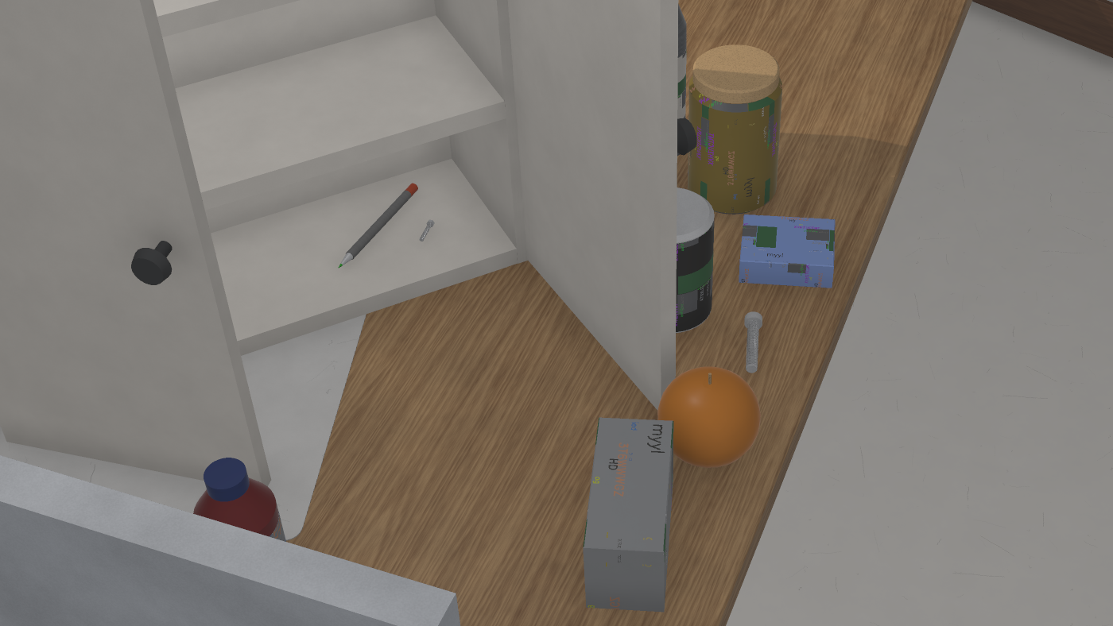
How long would a straight line from the bolt at pixel column 752, row 340 to the box at pixel column 787, row 251 be?
[1] 0.05 metres
[2] 0.11 metres
Answer: [2]
How far off is the jar at pixel column 734, row 128 from whoever took this picture?
[1] 0.38 metres
[2] 0.74 metres
[3] 1.43 metres
Answer: [3]
What is the true 3D distance from the jar at pixel column 734, row 128 to the surface at column 575, row 136?
[1] 0.11 metres
[2] 0.05 metres
[3] 0.23 metres
Answer: [3]
Distance between the surface at column 401, row 319 and the surface at column 323, row 7 please
[1] 0.54 metres
[2] 1.02 metres
[3] 0.28 metres
[4] 1.94 metres
Answer: [3]
Camera distance of the bolt at pixel column 752, row 340?
[1] 0.81 metres
[2] 1.36 metres
[3] 3.82 metres
[4] 2.28 metres
Answer: [2]
